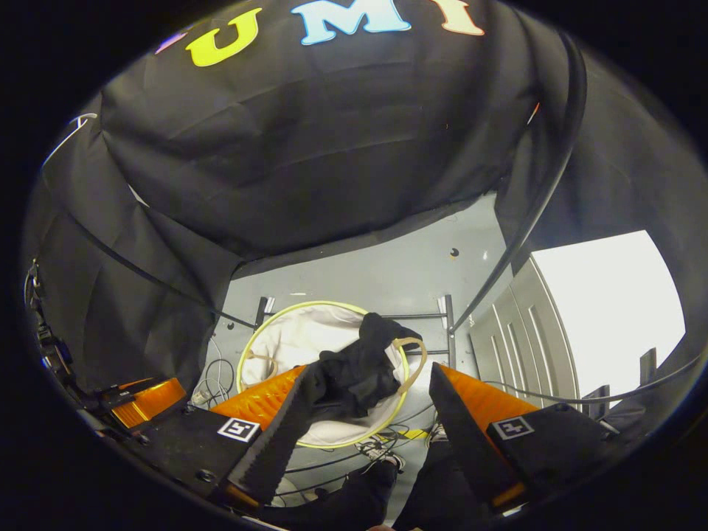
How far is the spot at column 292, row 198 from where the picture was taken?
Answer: 85.2 cm, roughly.
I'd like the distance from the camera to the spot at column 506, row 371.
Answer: Looks like 41.9 cm.
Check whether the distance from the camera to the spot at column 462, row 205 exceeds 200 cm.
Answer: No.
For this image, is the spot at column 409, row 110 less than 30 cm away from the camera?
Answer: No.
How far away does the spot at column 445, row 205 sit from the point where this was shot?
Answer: 106.5 cm, roughly.
